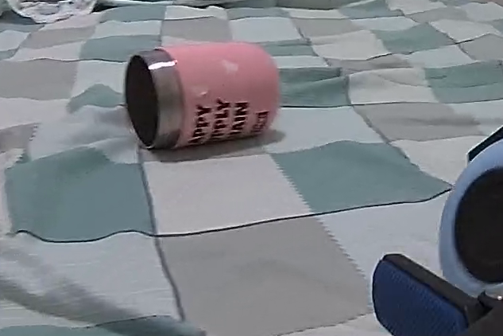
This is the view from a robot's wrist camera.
true width of the pink cup at (212, 90) (cm): 7.8
camera depth of the pink cup at (212, 90) (cm): 45.5
the pink cup at (212, 90) end-to-end length (cm): 12.8
